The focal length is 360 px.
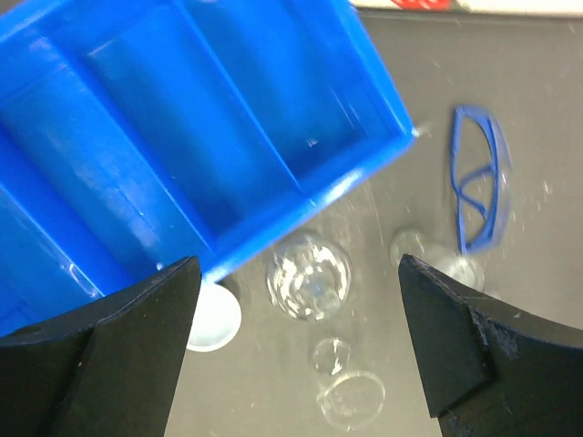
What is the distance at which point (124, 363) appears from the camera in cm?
8.7

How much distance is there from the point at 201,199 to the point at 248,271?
0.268 ft

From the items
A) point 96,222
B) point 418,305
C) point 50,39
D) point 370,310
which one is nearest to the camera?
point 418,305

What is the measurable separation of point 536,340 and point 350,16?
0.237 metres

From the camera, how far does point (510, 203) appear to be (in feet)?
1.269

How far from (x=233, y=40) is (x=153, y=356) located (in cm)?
27.2

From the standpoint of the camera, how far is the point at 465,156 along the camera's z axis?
1.194 ft

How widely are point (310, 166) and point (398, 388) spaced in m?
0.276

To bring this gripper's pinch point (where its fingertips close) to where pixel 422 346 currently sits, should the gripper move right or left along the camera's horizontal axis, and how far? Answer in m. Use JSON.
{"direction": "right", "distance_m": 0.042}

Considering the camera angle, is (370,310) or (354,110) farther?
(370,310)

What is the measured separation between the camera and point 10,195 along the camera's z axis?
24.4cm

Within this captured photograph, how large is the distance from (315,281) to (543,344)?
0.262m

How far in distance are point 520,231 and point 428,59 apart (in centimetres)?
21.7

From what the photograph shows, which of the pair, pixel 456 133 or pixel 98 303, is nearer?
pixel 98 303

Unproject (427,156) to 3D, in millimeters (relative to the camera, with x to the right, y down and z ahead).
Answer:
(132, -63, 356)

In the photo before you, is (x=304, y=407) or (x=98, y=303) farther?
(x=304, y=407)

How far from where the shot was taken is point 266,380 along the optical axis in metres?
0.370

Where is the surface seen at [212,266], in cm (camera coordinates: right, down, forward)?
(-5.9, 3.3, 25.1)

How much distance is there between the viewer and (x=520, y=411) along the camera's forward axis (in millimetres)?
68

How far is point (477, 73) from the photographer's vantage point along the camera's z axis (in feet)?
1.145

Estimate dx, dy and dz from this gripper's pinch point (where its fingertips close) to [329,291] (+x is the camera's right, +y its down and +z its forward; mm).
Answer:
(29, 47, 173)

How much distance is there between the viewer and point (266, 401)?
1.232 feet

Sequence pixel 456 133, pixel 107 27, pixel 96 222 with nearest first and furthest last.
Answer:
pixel 107 27, pixel 96 222, pixel 456 133

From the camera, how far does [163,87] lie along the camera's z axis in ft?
0.963

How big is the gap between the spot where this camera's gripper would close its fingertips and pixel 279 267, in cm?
17.9

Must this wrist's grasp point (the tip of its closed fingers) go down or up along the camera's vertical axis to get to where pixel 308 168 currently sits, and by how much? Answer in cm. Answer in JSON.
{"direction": "up", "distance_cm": 6.6}

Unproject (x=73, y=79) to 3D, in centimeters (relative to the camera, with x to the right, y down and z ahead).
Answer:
(-17.5, -11.0, 27.7)
